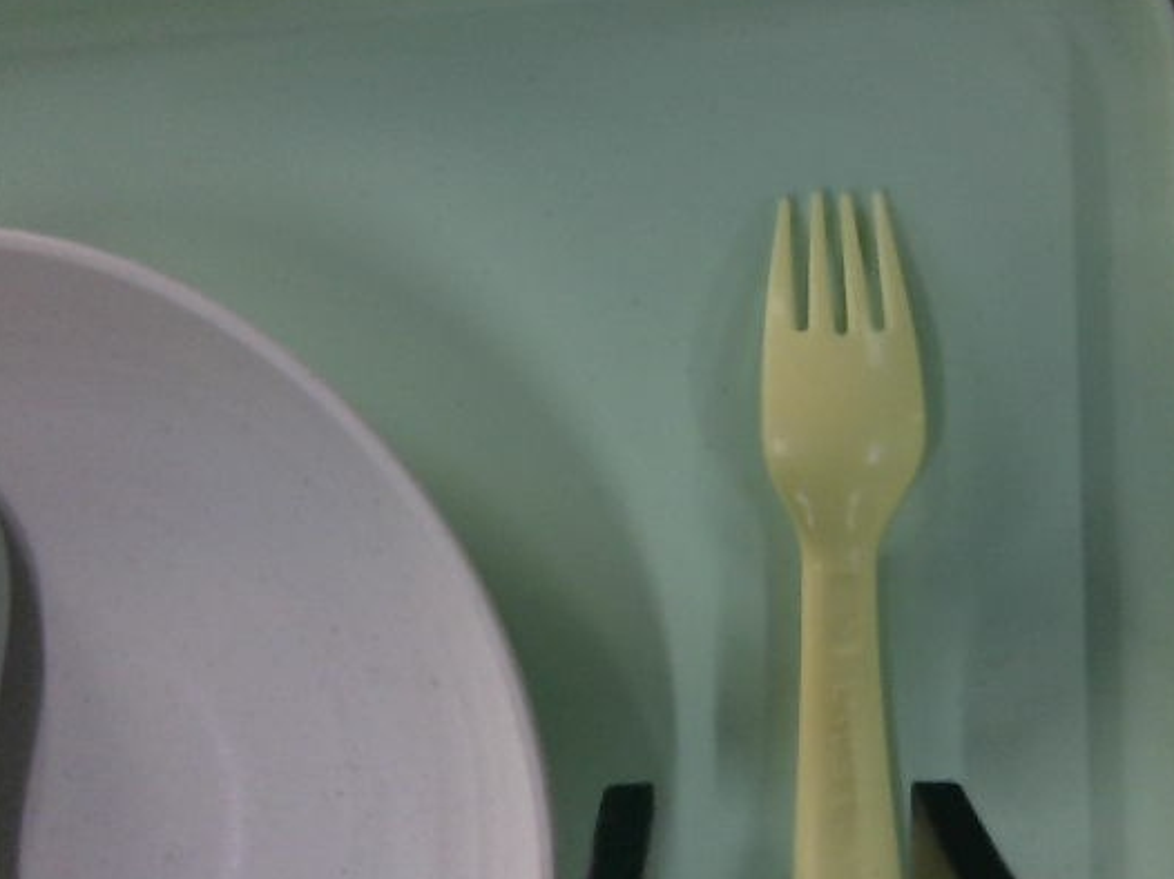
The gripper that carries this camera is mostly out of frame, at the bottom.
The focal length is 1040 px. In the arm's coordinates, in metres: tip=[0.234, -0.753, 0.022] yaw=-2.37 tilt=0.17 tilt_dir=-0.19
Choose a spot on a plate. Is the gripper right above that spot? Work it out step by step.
Plate: at (266, 759)
Where the gripper would land: (783, 836)
Offset right in the picture ≈ -0.089 m
Offset up in the picture ≈ 0.011 m
Picture right, in the arm's axes = (cos(yaw), sin(yaw)) = (cos(-2.37), sin(-2.37)) = (-0.717, -0.697)
Picture up, in the arm's axes = (-sin(yaw), cos(yaw)) = (0.697, -0.717)
Move = offset right · picture right + offset up · picture up = -0.089 · (-0.717, -0.697) + 0.011 · (0.697, -0.717) = (0.071, 0.054) m
Target = tip + move = (0.234, -0.753) + (0.071, 0.054) = (0.305, -0.699) m
Length of the move = √(0.071² + 0.054²) = 0.089 m
Lined up (within 0.02 m)? 0.089 ≥ 0.02, so no
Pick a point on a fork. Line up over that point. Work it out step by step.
Fork: at (842, 393)
Where the gripper would land: (783, 836)
Offset right in the picture ≈ 0.011 m
Offset up in the picture ≈ 0.070 m
Picture right, in the arm's axes = (cos(yaw), sin(yaw)) = (cos(-2.37), sin(-2.37)) = (-0.717, -0.697)
Picture up, in the arm's axes = (-sin(yaw), cos(yaw)) = (0.697, -0.717)
Move = offset right · picture right + offset up · picture up = 0.011 · (-0.717, -0.697) + 0.070 · (0.697, -0.717) = (0.041, -0.058) m
Target = tip + move = (0.234, -0.753) + (0.041, -0.058) = (0.275, -0.811) m
Length of the move = √(0.041² + (-0.058)²) = 0.071 m
Already lined up (within 0.02 m)? 0.071 ≥ 0.02, so no
